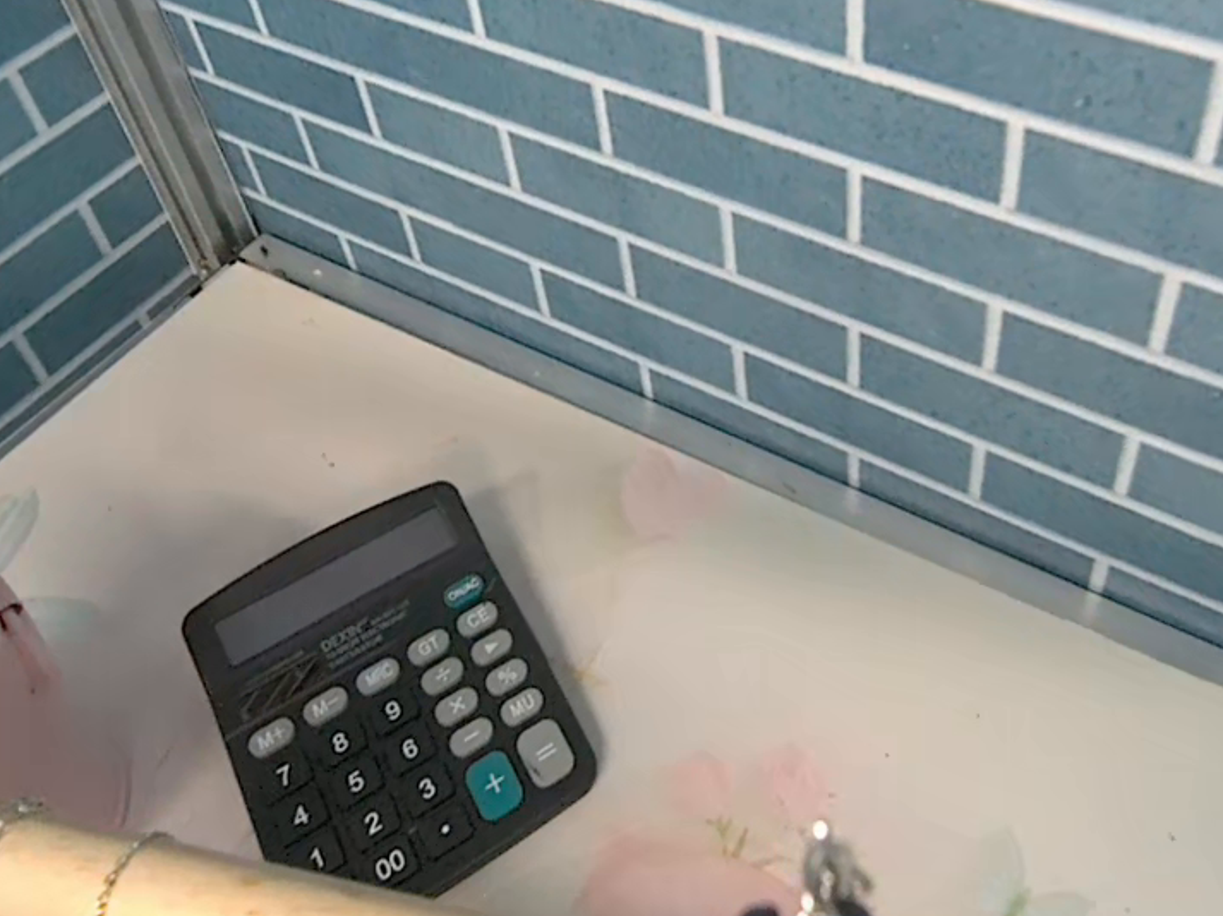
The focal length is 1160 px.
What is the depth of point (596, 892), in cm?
43.6
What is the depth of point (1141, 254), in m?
0.411
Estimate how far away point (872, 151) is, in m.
0.445
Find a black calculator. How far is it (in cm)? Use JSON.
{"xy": [376, 673], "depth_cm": 47.1}
